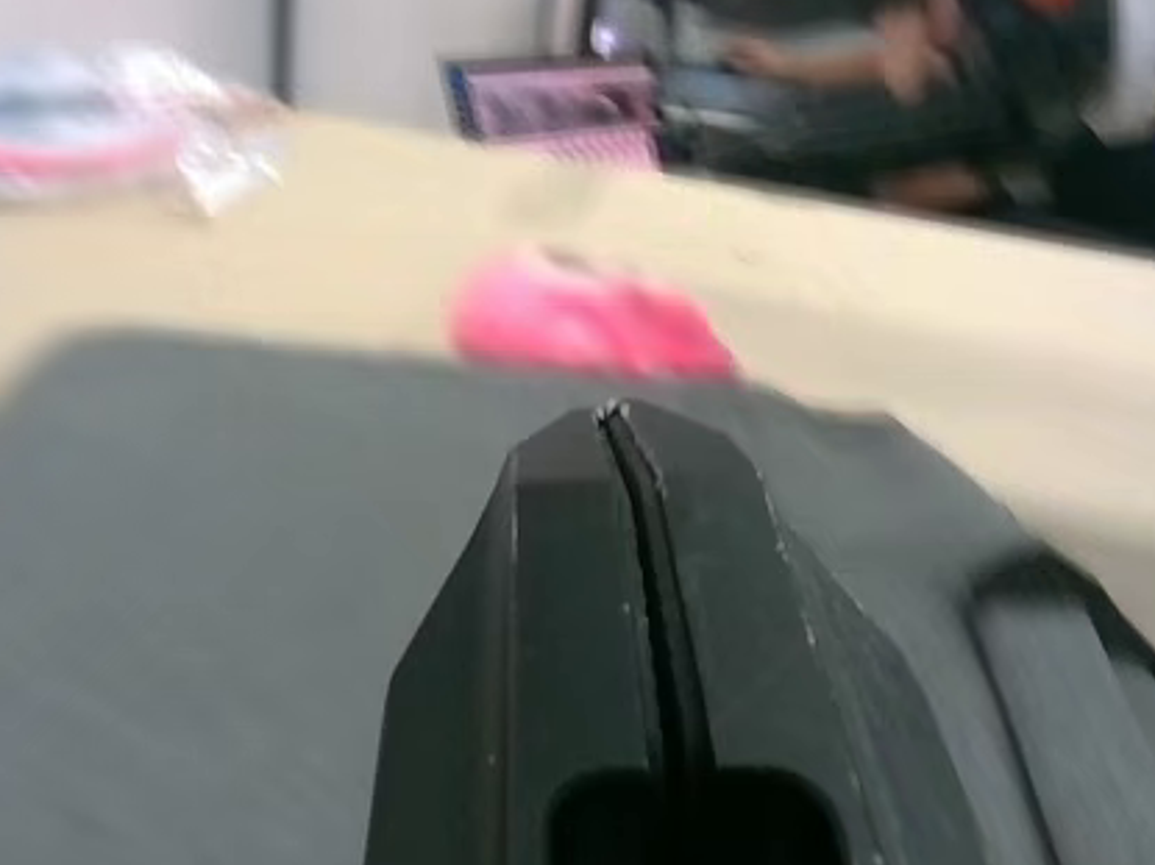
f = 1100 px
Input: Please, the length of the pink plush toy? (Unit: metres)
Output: 0.100 m.
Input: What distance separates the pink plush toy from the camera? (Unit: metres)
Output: I'd estimate 0.415 m.
